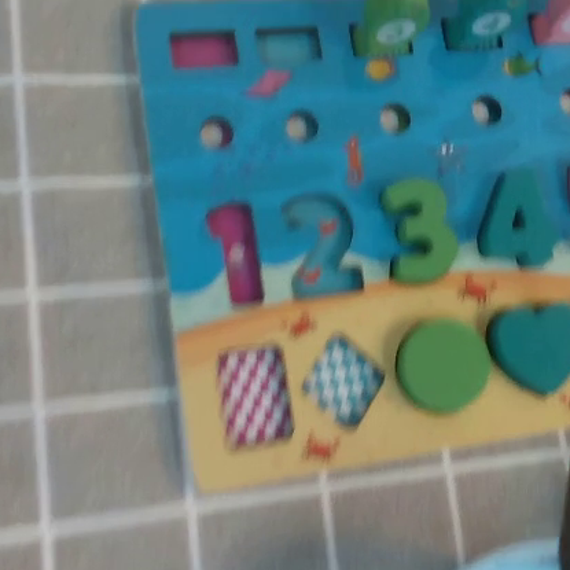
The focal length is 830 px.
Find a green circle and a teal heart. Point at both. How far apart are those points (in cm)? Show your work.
Green circle: pixel (441, 366), depth ~ 30.5 cm
Teal heart: pixel (540, 349), depth ~ 31.3 cm
Difference in the image plane ~ 3.8 cm
Depth difference = 31.3 - 30.5 = 0.8 cm
Distance = sqrt(difference in the image plane**2 + depth difference**2) = sqrt(3.8**2 + 0.8**2) = 3.9 cm
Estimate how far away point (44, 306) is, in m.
0.29
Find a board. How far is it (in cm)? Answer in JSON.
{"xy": [285, 166], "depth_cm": 31.6}
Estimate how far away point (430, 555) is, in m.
0.30
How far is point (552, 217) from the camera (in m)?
0.33
